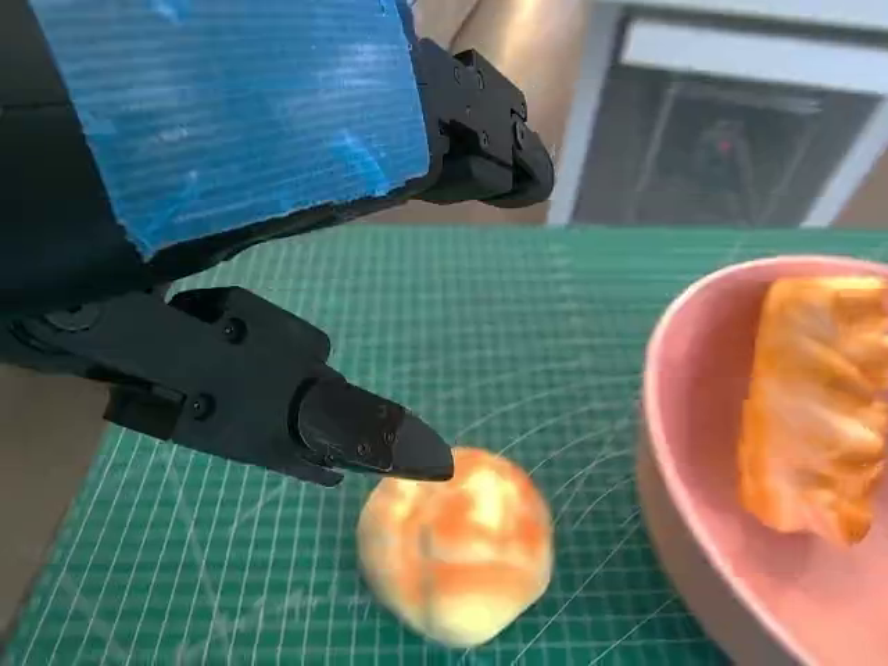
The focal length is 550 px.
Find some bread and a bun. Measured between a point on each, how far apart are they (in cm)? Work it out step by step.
Bread: pixel (819, 403), depth ~ 21.6 cm
Bun: pixel (457, 545), depth ~ 20.2 cm
Difference across the image ~ 15.4 cm
Depth difference = 21.6 - 20.2 = 1.4 cm
Total distance = sqrt(difference across the image**2 + depth difference**2) = sqrt(15.4**2 + 1.4**2) = 15.5 cm
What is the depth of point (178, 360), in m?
0.08
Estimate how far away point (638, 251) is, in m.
0.40
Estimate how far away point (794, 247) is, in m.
0.41
